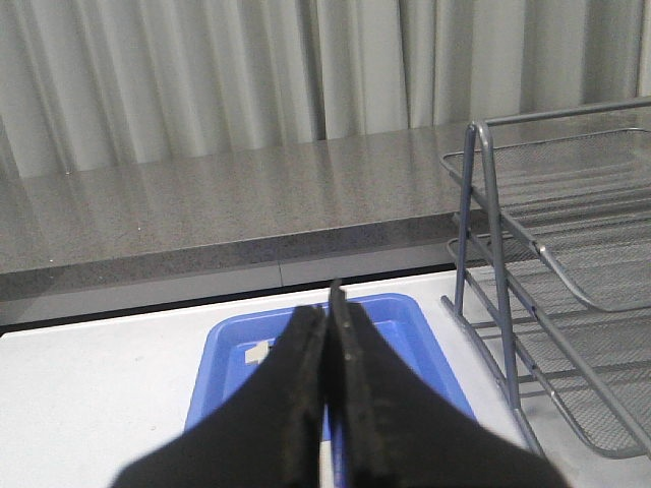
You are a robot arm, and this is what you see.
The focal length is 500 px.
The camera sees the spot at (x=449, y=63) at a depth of 117.5 centimetres.
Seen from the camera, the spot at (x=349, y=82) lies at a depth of 121.0 centimetres.
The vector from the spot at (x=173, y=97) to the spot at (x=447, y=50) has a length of 65.6 centimetres.
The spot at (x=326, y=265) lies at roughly 74.4 centimetres from the camera.
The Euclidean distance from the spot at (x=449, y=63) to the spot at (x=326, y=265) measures 67.8 centimetres.
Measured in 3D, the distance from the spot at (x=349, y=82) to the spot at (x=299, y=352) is 117.5 centimetres.
